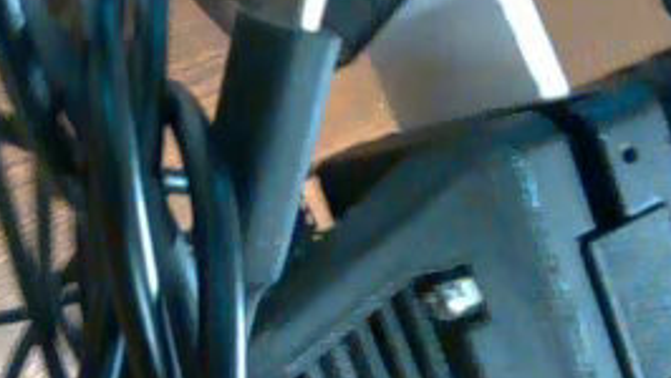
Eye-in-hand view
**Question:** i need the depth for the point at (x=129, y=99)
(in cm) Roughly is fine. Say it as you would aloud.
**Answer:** eight centimetres

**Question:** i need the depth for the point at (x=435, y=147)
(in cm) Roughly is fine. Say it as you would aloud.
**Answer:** thirteen centimetres

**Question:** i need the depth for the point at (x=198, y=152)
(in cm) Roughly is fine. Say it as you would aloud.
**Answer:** nine centimetres

